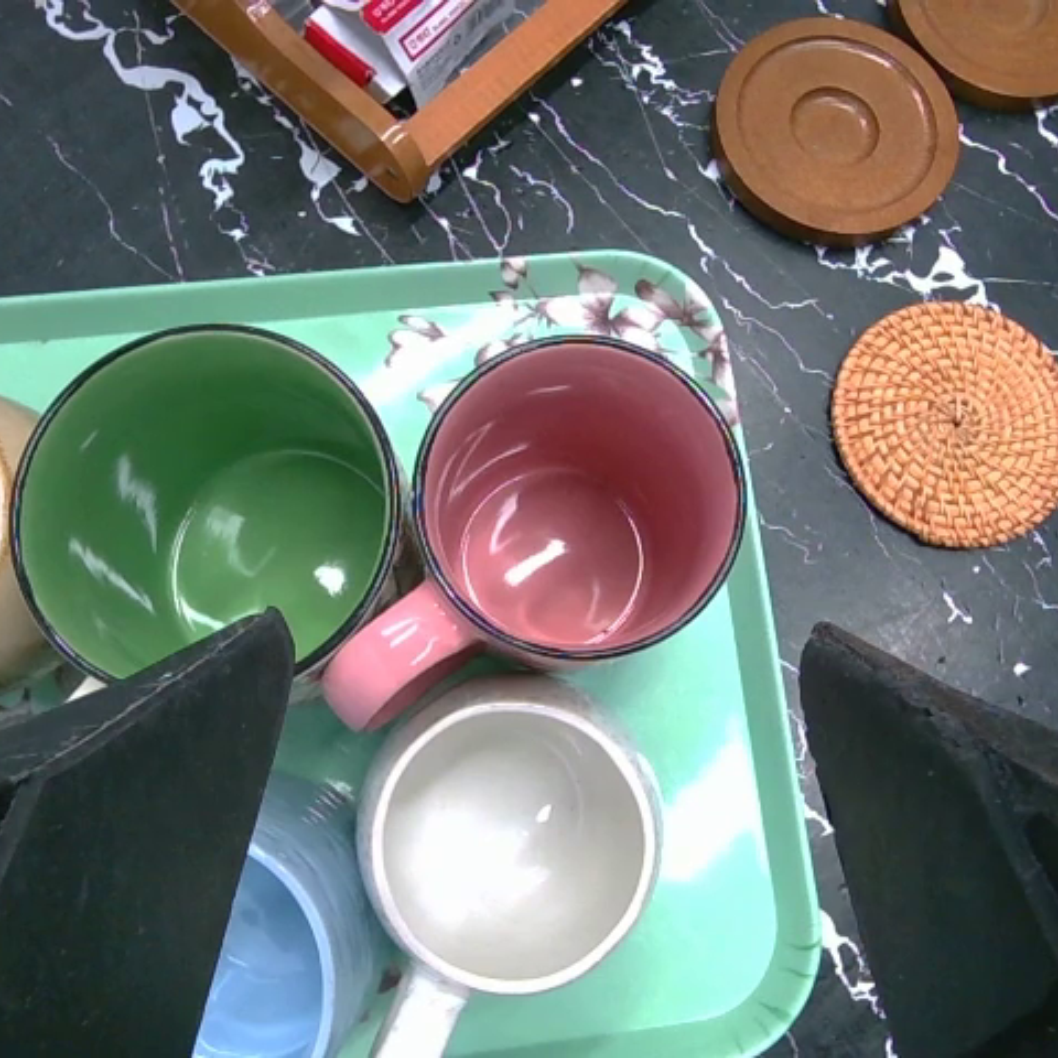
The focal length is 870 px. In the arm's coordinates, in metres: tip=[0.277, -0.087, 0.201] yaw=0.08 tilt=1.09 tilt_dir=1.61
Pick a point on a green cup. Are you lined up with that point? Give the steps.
Green cup: at (210, 474)
Spot straight below the gripper: (516, 678)
Gap right in the image ≈ -0.110 m
Gap up in the image ≈ 0.075 m
Image right, in the arm's axes = (cos(yaw), sin(yaw)) = (cos(0.08), sin(0.08)) = (0.997, 0.080)
Image up, in the arm's axes = (-sin(yaw), cos(yaw)) = (-0.080, 0.997)
Move = gap right × image right + gap up × image up = -0.110 × (0.997, 0.080) + 0.075 × (-0.080, 0.997) = (-0.116, 0.066) m
Goal = tip + move = (0.277, -0.087) + (-0.116, 0.066) = (0.161, -0.021) m
Distance to move = √((-0.116)² + 0.066²) = 0.133 m
Lined up (within 0.02 m)? 0.133 ≥ 0.02, so no
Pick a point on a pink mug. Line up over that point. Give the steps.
Pink mug: at (578, 468)
Spot straight below the gripper: (516, 678)
Gap right in the image ≈ 0.025 m
Gap up in the image ≈ 0.082 m
Image right, in the arm's axes = (cos(yaw), sin(yaw)) = (cos(0.08), sin(0.08)) = (0.997, 0.080)
Image up, in the arm's axes = (-sin(yaw), cos(yaw)) = (-0.080, 0.997)
Move = gap right × image right + gap up × image up = 0.025 × (0.997, 0.080) + 0.082 × (-0.080, 0.997) = (0.018, 0.084) m
Goal = tip + move = (0.277, -0.087) + (0.018, 0.084) = (0.295, -0.003) m
Distance to move = √(0.018² + 0.084²) = 0.086 m
Lined up already (within 0.02 m)? 0.086 ≥ 0.02, so no
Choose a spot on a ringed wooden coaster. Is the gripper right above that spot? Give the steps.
Ringed wooden coaster: at (1003, 54)
Spot straight below the gripper: (516, 678)
Gap right in the image ≈ 0.221 m
Gap up in the image ≈ 0.289 m
Image right, in the arm's axes = (cos(yaw), sin(yaw)) = (cos(0.08), sin(0.08)) = (0.997, 0.080)
Image up, in the arm's axes = (-sin(yaw), cos(yaw)) = (-0.080, 0.997)
Move = gap right × image right + gap up × image up = 0.221 × (0.997, 0.080) + 0.289 × (-0.080, 0.997) = (0.197, 0.306) m
Goal = tip + move = (0.277, -0.087) + (0.197, 0.306) = (0.474, 0.219) m
Distance to move = √(0.197² + 0.306²) = 0.364 m
Lined up (within 0.02 m)? 0.364 ≥ 0.02, so no
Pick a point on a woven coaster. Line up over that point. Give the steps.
Woven coaster: at (955, 417)
Spot straight below the gripper: (516, 678)
Gap right in the image ≈ 0.184 m
Gap up in the image ≈ 0.114 m
Image right, in the arm's axes = (cos(yaw), sin(yaw)) = (cos(0.08), sin(0.08)) = (0.997, 0.080)
Image up, in the arm's axes = (-sin(yaw), cos(yaw)) = (-0.080, 0.997)
Move = gap right × image right + gap up × image up = 0.184 × (0.997, 0.080) + 0.114 × (-0.080, 0.997) = (0.174, 0.128) m
Goal = tip + move = (0.277, -0.087) + (0.174, 0.128) = (0.451, 0.041) m
Distance to move = √(0.174² + 0.128²) = 0.216 m
Lined up already (within 0.02 m)? 0.216 ≥ 0.02, so no
